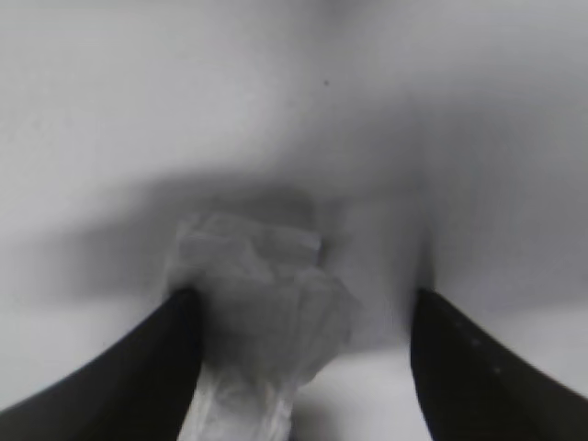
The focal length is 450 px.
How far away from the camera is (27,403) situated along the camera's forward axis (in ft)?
0.231

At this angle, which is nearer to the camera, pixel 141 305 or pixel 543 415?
pixel 543 415

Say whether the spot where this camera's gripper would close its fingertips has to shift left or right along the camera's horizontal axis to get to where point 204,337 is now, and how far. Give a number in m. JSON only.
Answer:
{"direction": "left", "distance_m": 0.026}

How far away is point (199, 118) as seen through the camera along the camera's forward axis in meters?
0.111

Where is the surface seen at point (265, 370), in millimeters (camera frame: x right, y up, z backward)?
(-8, -42, -115)

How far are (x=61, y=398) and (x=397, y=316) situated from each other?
8.6 centimetres

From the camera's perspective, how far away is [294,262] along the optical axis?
0.115 meters

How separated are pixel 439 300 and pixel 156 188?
7.7cm

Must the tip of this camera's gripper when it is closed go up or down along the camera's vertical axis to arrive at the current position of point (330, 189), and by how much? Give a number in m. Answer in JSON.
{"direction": "up", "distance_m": 0.037}

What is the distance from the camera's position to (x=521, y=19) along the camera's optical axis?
9.9 centimetres

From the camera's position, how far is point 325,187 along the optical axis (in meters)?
0.115

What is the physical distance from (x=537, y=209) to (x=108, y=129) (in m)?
0.109

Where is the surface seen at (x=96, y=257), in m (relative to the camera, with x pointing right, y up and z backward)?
(-0.056, -0.014, -0.126)

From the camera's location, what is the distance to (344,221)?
11.8cm

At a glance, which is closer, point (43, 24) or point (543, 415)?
point (543, 415)

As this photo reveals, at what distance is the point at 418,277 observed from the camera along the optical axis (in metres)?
0.123

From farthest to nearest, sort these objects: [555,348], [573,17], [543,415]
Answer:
[555,348] > [573,17] > [543,415]

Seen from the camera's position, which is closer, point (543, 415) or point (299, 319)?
point (543, 415)

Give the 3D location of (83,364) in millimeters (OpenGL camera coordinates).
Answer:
(-66, -48, -140)

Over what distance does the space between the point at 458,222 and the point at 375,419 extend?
69 mm

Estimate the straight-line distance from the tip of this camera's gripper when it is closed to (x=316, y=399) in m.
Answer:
0.033

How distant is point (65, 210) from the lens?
0.122m

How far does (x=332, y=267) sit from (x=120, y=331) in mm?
66

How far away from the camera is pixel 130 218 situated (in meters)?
0.122

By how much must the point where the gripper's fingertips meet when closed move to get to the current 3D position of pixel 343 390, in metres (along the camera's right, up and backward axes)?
(0.012, -0.024, -0.018)

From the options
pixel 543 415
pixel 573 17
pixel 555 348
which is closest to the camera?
pixel 543 415

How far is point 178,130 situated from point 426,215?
0.066 meters
